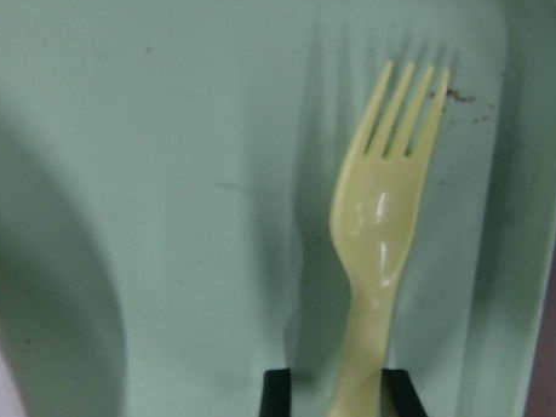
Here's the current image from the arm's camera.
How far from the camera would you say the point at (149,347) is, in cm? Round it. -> about 16 centimetres
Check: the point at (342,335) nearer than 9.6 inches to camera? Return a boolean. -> true
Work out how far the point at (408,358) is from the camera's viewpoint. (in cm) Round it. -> about 17 centimetres
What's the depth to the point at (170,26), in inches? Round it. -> about 5 inches
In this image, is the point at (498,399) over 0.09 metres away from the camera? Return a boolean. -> true
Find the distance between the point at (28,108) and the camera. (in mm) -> about 143 millimetres
